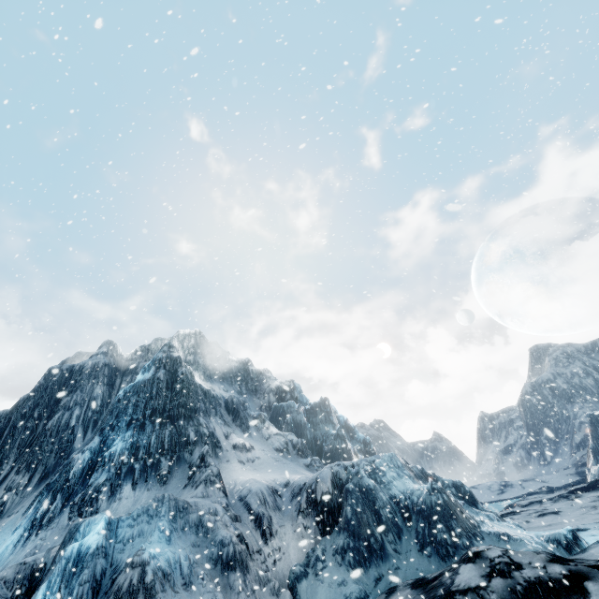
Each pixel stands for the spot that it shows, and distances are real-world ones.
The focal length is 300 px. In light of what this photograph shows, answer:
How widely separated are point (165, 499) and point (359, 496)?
9.04 m

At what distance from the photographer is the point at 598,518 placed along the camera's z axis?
17.0 metres

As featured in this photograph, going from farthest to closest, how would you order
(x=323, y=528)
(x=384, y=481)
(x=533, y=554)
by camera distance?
(x=384, y=481), (x=323, y=528), (x=533, y=554)

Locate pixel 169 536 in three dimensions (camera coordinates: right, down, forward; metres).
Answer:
(-4.97, 9.09, 11.48)

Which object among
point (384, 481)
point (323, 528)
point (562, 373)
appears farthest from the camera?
point (562, 373)

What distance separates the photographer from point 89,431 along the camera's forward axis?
94.1 ft

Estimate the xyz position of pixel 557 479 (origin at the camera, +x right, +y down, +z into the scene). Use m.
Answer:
(44.18, 30.87, 51.31)

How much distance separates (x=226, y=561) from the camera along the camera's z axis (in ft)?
36.9

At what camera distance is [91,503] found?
17.7 metres

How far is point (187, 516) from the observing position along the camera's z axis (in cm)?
1266

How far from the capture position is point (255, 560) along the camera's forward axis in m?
12.8

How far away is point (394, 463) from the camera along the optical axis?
17.6 m

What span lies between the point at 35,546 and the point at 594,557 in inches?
973

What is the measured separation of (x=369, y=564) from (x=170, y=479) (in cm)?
1359

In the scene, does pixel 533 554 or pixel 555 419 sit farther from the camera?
pixel 555 419

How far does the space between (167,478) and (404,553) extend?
15.0 meters

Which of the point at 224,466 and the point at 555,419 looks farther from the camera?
the point at 555,419

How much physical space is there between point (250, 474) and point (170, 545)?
1077cm

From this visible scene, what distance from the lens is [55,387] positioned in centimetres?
3231

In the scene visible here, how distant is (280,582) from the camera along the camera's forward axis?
12.2 meters

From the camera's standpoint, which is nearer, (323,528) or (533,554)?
(533,554)

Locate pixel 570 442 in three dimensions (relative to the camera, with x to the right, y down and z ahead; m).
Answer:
(58.58, 30.86, 64.75)

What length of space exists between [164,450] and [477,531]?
63.4ft
